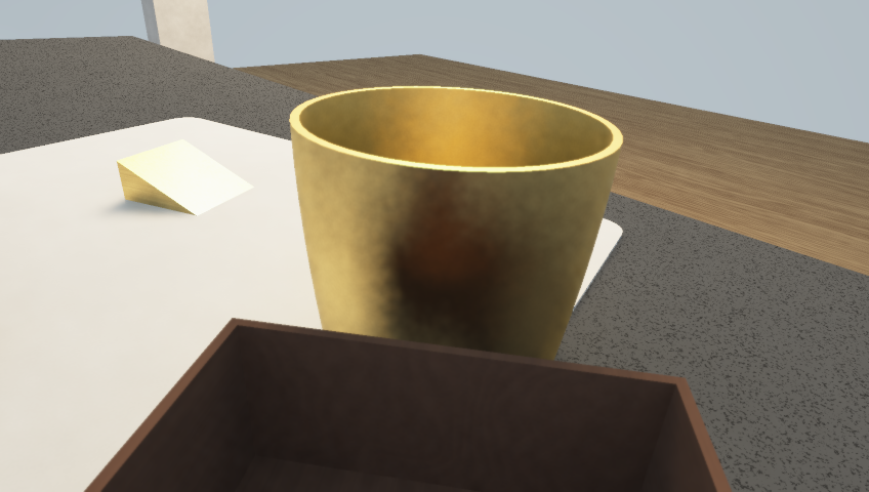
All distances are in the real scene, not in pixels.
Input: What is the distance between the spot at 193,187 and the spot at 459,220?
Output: Approximately 233 millimetres
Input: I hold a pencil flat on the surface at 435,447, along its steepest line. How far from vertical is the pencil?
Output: Approximately 0 deg
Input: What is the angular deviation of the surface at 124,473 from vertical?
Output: Approximately 1 deg
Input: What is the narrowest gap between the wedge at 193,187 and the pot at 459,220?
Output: Approximately 123 millimetres
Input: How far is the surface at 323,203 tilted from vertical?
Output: Approximately 3 deg
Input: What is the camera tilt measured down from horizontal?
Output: Approximately 27 deg
